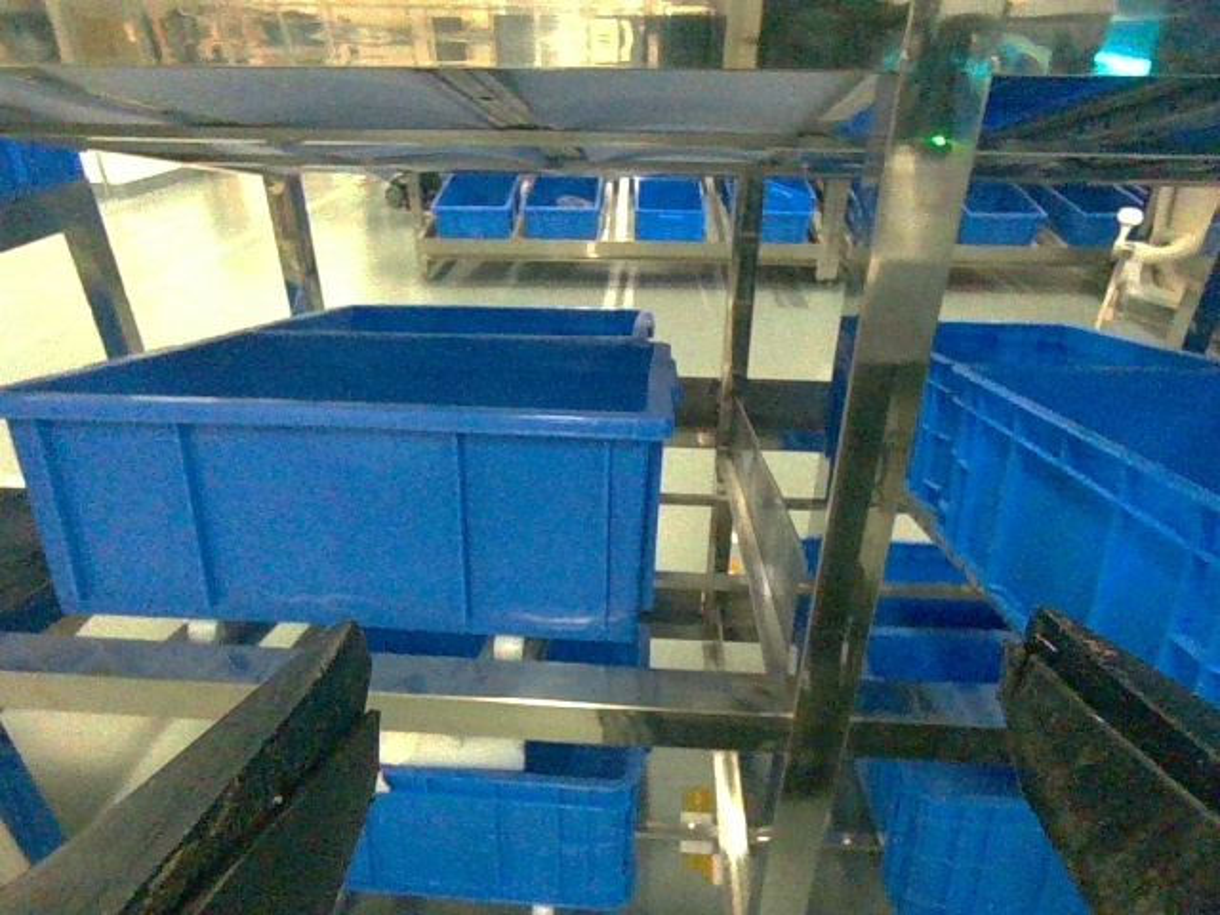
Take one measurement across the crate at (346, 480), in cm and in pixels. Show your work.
Physical size ≈ 44.4 cm
Endpoints: (23, 470), (659, 491)
Size in the image = √((659 − 23)² + (491 − 470)²) = 636 px
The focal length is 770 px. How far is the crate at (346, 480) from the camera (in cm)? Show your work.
Distance = focal length × physical size ÷ size in the image = 770 × 44.4 ÷ 636 = 53.8 cm
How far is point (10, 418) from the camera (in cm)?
51.7
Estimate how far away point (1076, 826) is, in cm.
8.7
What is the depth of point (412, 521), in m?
0.523
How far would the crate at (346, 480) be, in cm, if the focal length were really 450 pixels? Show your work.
Distance = focal length × physical size ÷ size in the image = 450 × 44.4 ÷ 636 = 31.4 cm
